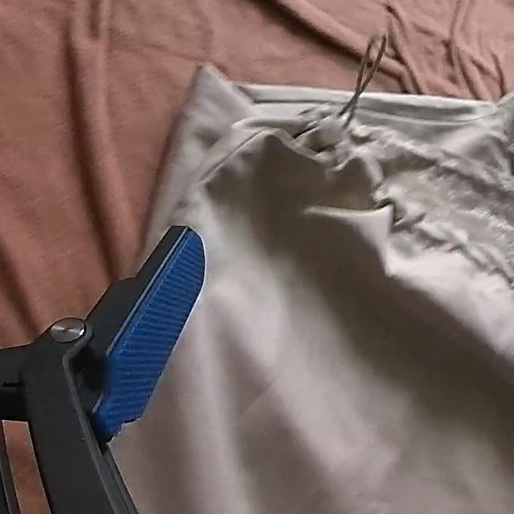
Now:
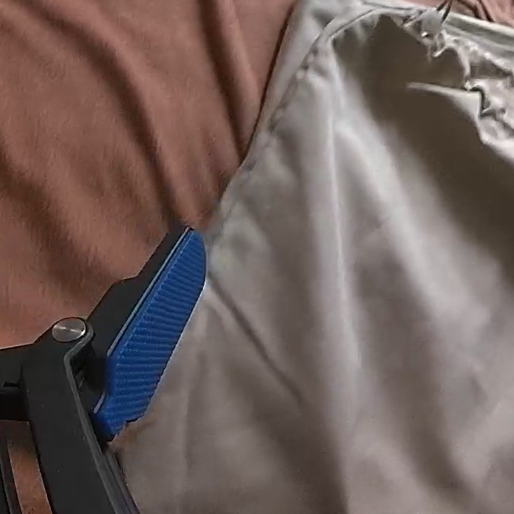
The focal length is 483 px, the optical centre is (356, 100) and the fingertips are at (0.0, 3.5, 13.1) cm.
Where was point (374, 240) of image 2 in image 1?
[258, 407]
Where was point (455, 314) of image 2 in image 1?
[355, 464]
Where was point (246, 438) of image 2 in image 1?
out of view
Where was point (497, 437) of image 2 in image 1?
out of view
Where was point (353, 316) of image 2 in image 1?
[240, 485]
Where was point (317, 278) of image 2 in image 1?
[194, 462]
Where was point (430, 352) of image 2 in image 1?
[327, 508]
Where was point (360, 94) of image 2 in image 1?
[248, 229]
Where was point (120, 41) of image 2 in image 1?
out of view
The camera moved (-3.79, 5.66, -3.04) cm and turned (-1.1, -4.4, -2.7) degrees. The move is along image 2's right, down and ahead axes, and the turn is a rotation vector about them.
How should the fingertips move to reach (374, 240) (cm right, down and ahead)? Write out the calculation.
Same point in image 1: (258, 407)
Lens distortion: too large to triangulate
Depth ≈ 20.5 cm
Right of the camera ≈ 0.8 cm
Down from the camera ≈ 6.1 cm
From the fingertips = (right, down, depth) − fingertips = (0.8, 6.1, 20.5) − (0.0, 3.5, 13.1) = (0.8, 2.6, 7.4) cm
Between the fingers? no
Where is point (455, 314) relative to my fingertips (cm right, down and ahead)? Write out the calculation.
Same point in image 1: (355, 464)
Lens distortion: too large to triangulate
Depth ≈ 21.2 cm
Right of the camera ≈ 4.8 cm
Down from the camera ≈ 10.3 cm
From the fingertips = (right, down, depth) − fingertips = (4.8, 10.3, 21.2) − (0.0, 3.5, 13.1) = (4.8, 6.8, 8.1) cm
Between the fingers? no
